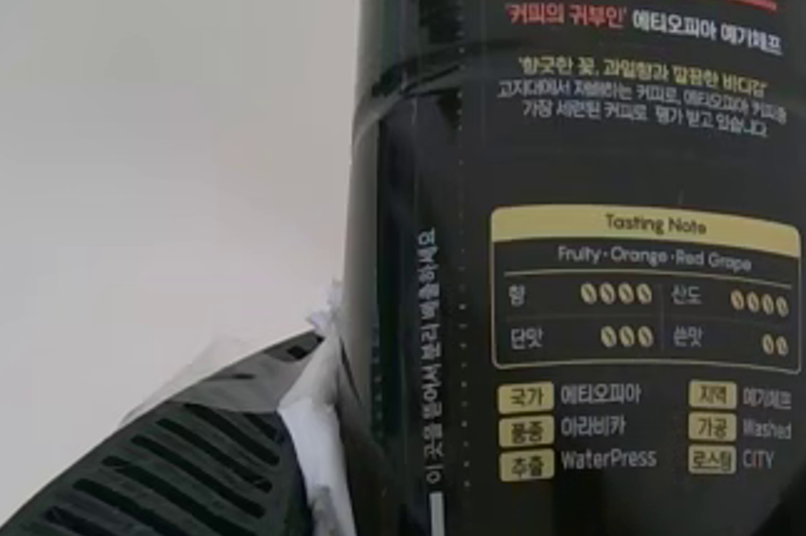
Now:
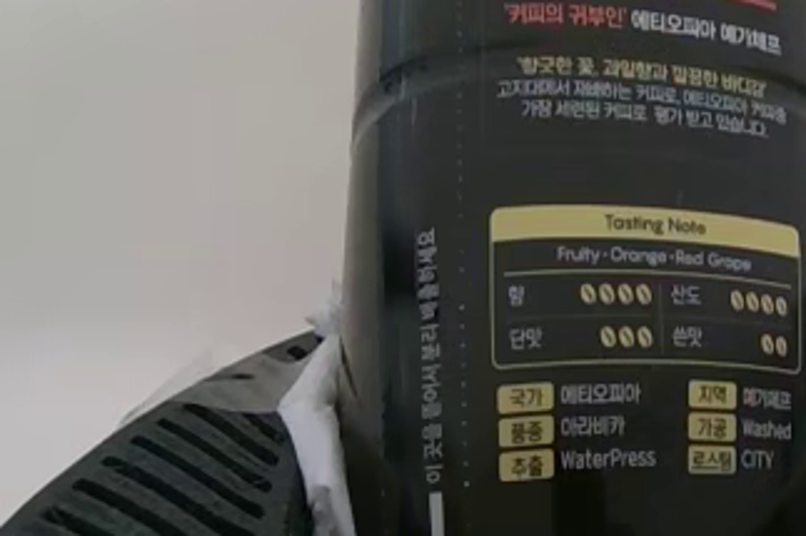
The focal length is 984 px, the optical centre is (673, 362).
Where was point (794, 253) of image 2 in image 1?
moved
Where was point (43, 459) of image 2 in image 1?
out of view
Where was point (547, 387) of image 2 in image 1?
moved
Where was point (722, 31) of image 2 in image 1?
moved
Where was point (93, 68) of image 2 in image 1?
out of view
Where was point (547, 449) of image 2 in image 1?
moved
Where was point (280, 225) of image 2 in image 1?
out of view
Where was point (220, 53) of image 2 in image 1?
out of view
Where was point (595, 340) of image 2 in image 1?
moved
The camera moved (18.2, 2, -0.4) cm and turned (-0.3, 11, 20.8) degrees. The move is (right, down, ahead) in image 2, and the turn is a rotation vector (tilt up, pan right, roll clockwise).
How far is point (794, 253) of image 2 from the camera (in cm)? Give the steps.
Same point in image 1: it moved, so can't triangulate
Depth by eye: about 10.2 cm
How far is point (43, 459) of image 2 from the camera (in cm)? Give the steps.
Same point in image 1: out of view, so can't triangulate
Depth by eye: about 23.1 cm
